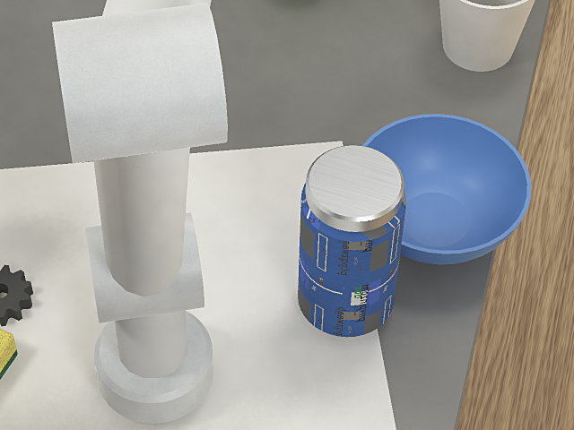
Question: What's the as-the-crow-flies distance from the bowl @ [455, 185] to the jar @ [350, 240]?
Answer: 20.1 centimetres

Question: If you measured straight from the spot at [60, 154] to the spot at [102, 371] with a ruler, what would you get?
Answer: 22.8 centimetres

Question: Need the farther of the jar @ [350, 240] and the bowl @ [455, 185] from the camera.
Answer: the bowl

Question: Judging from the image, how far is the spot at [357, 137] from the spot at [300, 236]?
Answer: 19.1 centimetres

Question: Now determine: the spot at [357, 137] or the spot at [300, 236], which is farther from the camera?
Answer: the spot at [357, 137]

